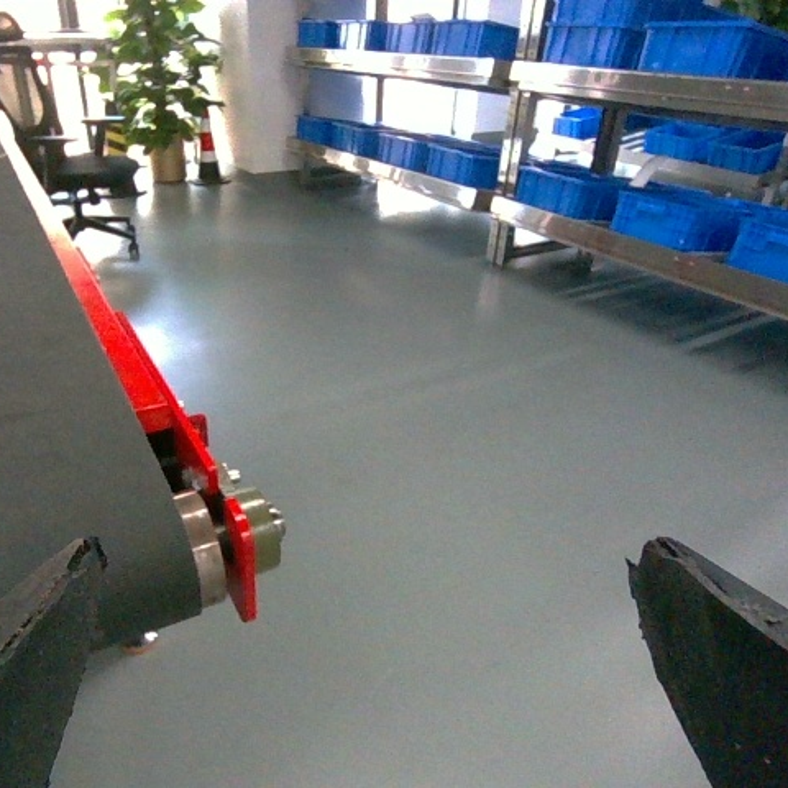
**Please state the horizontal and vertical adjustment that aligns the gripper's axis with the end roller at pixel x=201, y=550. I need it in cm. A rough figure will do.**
9 to the left / 24 down

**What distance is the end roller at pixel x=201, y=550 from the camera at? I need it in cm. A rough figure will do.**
45

